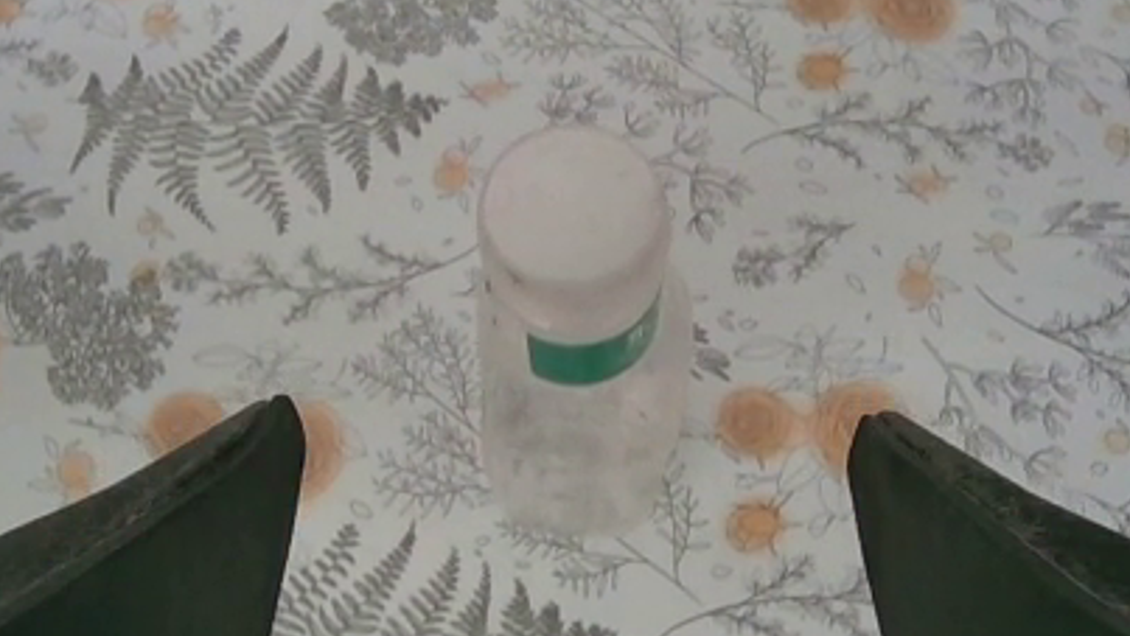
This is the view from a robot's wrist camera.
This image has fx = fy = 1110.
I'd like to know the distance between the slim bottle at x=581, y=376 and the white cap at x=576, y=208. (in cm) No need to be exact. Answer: approx. 5 centimetres
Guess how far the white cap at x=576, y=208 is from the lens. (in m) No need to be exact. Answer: approx. 0.23 metres
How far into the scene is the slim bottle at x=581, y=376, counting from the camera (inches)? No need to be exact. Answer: approx. 10 inches
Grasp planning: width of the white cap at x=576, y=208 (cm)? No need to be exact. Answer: approx. 4 centimetres
